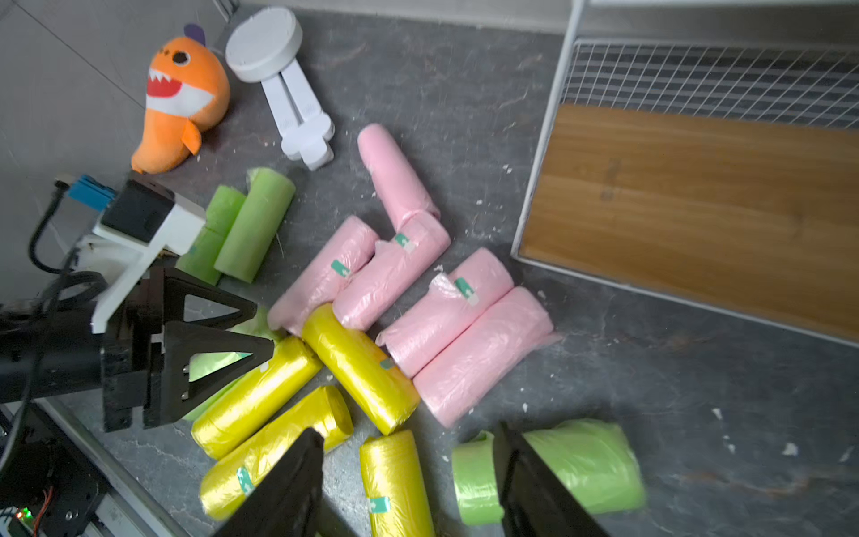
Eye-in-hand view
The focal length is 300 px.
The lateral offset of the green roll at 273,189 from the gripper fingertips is 179 mm left.
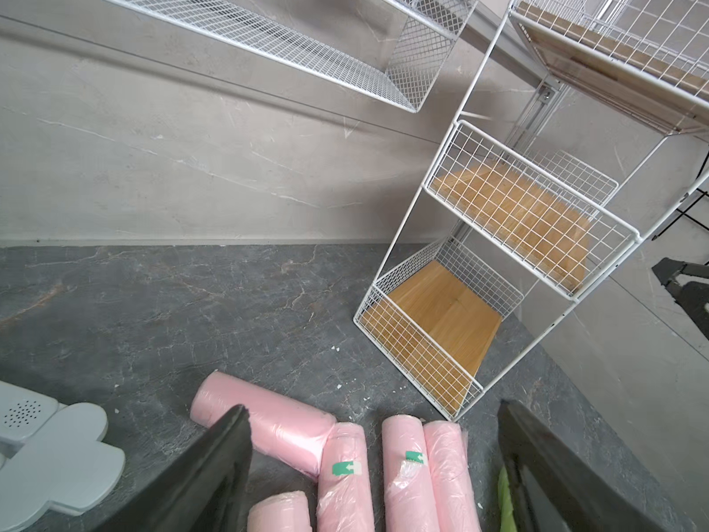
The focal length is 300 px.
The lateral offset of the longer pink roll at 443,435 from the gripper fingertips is 78 mm right.
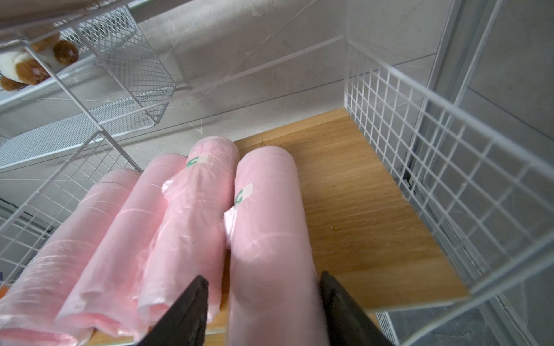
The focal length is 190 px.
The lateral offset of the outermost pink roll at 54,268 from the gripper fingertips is 142 mm left.
